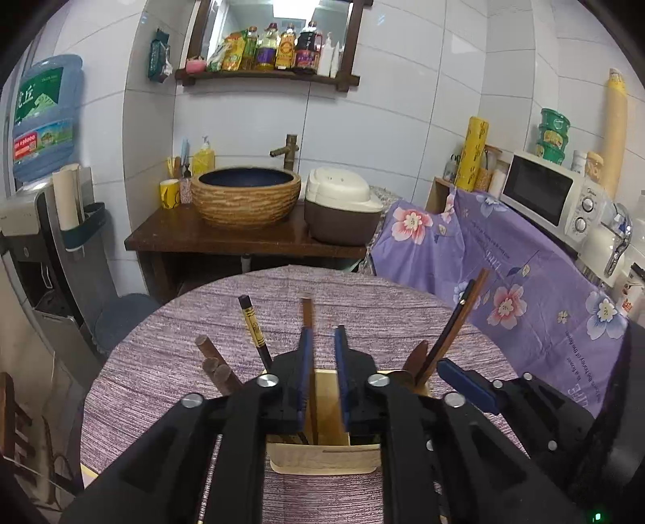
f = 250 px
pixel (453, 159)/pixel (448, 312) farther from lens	Pixel (453, 159).
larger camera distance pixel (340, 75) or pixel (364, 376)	Pixel (340, 75).
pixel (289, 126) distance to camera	92 centimeters.
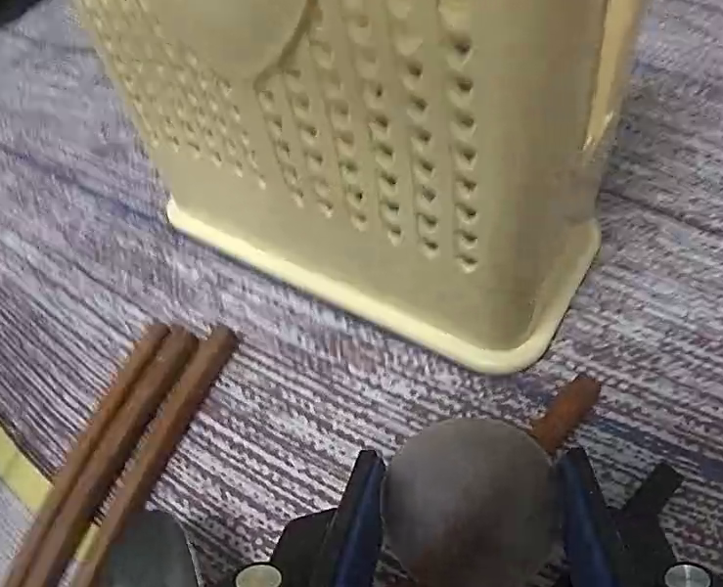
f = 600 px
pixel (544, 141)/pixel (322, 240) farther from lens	Pixel (322, 240).
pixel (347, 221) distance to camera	13 centimeters.
